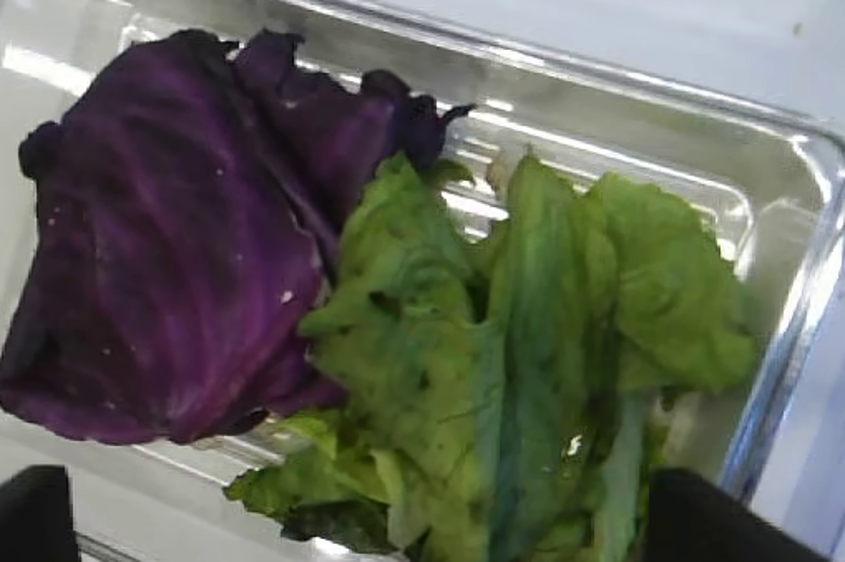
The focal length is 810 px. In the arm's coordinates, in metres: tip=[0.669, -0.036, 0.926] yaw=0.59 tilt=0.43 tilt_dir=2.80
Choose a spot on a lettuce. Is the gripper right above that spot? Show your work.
Lettuce: at (523, 383)
Where the gripper would land: (426, 453)
Offset right in the image ≈ 0.019 m
Offset up in the image ≈ 0.015 m
Image right, in the arm's axes = (cos(yaw), sin(yaw)) = (cos(0.59), sin(0.59)) = (0.831, 0.556)
Image up, in the arm's axes = (-sin(yaw), cos(yaw)) = (-0.556, 0.831)
Move = offset right * image right + offset up * image up = 0.019 * (0.831, 0.556) + 0.015 * (-0.556, 0.831) = (0.007, 0.023) m
Goal = tip + move = (0.669, -0.036) + (0.007, 0.023) = (0.676, -0.013) m
Distance to move = sqrt(0.007^2 + 0.023^2) = 0.024 m
Lined up (within 0.02 m)? 0.024 >= 0.02, so no
